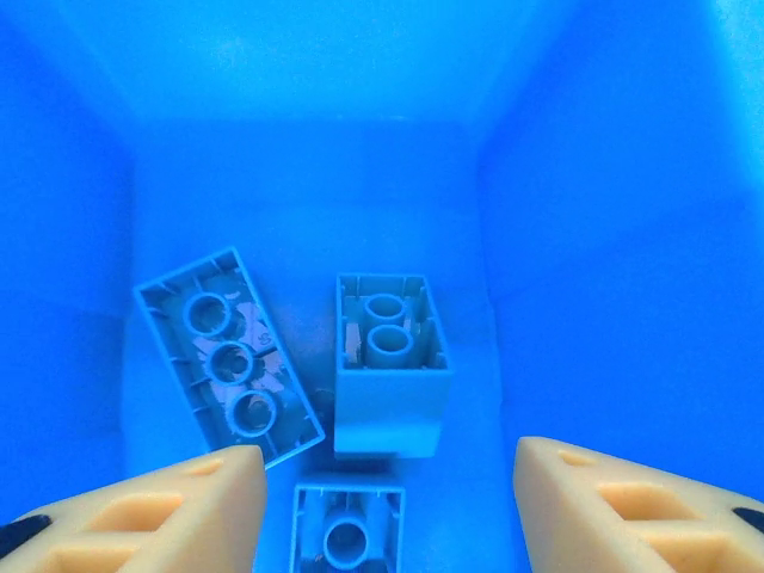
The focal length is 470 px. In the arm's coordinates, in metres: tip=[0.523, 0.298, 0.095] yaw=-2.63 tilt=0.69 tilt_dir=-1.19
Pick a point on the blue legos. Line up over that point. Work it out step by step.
Blue legos: pixel (388, 370)
Going straight down, the gripper lands at: (373, 445)
Offset right in the picture ≈ 0.004 m
Offset up in the picture ≈ 0.021 m
Picture right, in the arm's axes = (cos(yaw), sin(yaw)) = (cos(-2.63), sin(-2.63)) = (-0.872, -0.490)
Picture up, in the arm's axes = (-sin(yaw), cos(yaw)) = (0.490, -0.872)
Move = offset right · picture right + offset up · picture up = 0.004 · (-0.872, -0.490) + 0.021 · (0.490, -0.872) = (0.007, -0.020) m
New position = tip + move = (0.523, 0.298) + (0.007, -0.020) = (0.530, 0.278) m
Distance to move = √(0.007² + (-0.020)²) = 0.021 m
Lined up to begin with (within 0.02 m)? 0.021 ≥ 0.02, so no
